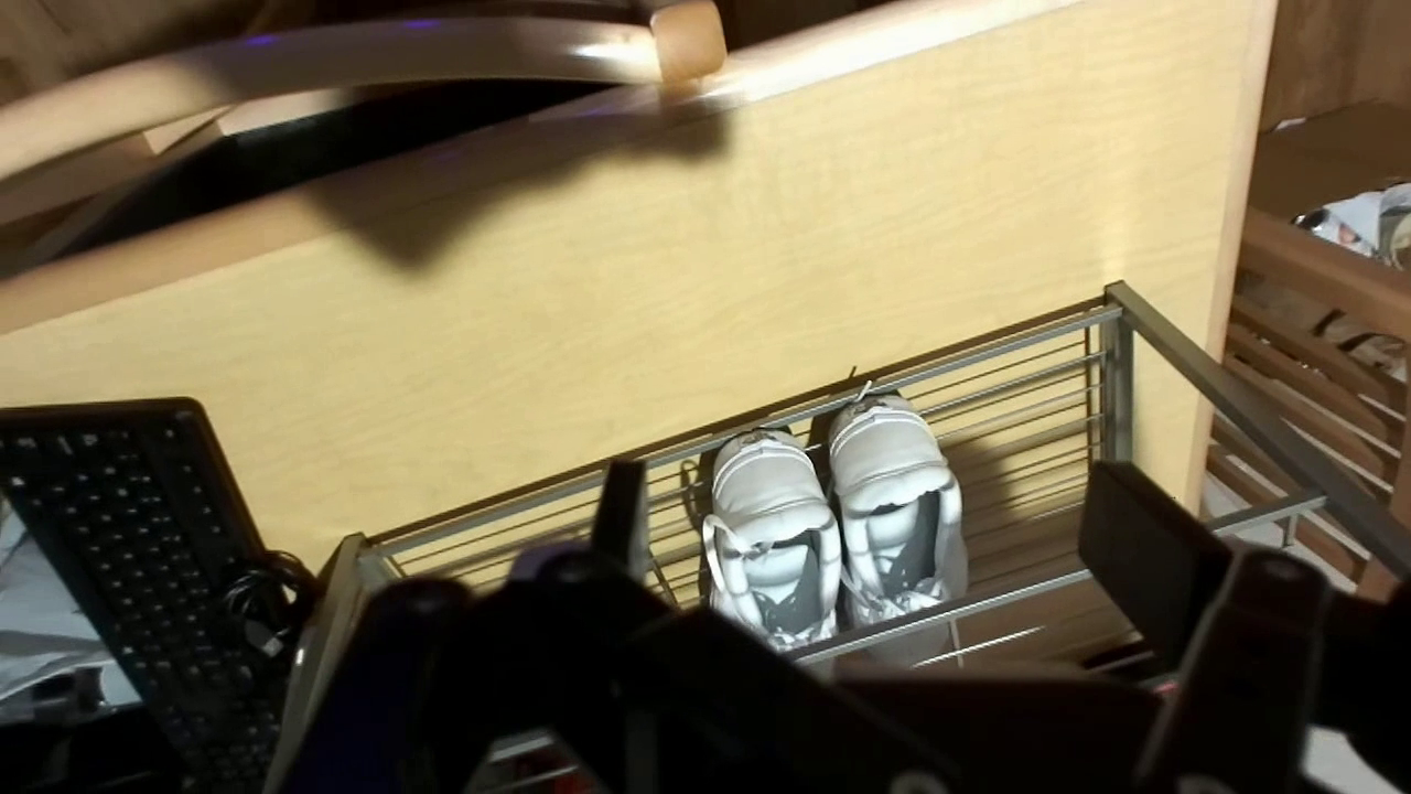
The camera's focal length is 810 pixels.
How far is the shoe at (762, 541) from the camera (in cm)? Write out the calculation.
Physical size ≈ 9.5 cm
Endpoints: (705, 548), (839, 532)
Size in the image = √((839 − 705)² + (548 − 532)²) = 135 px
Distance from the camera = focal length × physical size ÷ size in the image = 810 × 9.5 ÷ 135 = 57.0 cm
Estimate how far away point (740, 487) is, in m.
0.579
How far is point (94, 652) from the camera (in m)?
0.695
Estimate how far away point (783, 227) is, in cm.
54.0
